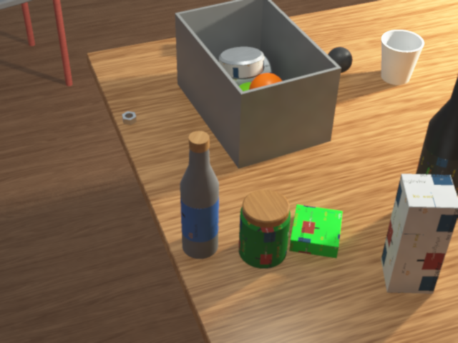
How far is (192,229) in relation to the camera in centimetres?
113.8

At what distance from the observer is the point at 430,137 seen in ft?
3.78

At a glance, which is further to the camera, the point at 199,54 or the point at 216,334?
the point at 199,54

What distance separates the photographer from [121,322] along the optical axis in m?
2.17

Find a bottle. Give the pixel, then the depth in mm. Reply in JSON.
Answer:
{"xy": [200, 201], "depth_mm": 1095}

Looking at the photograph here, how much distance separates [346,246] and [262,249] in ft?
0.53

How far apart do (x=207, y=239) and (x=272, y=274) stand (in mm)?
118

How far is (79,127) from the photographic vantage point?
9.406 ft

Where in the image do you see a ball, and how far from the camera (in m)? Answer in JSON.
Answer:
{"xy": [341, 58], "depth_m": 1.553}

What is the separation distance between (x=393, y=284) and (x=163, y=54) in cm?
78.5

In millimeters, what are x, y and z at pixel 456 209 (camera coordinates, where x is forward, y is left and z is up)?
(1014, -317, -53)

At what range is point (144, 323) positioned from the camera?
2.17 meters

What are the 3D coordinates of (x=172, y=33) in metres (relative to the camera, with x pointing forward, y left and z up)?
(3.412, 0.267, 0.651)

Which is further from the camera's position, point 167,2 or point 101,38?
point 167,2

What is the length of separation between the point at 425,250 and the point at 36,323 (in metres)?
1.43

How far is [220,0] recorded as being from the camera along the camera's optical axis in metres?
3.66

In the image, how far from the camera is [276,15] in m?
1.47

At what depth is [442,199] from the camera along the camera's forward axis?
1.02 m

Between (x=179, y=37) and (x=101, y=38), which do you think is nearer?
(x=179, y=37)
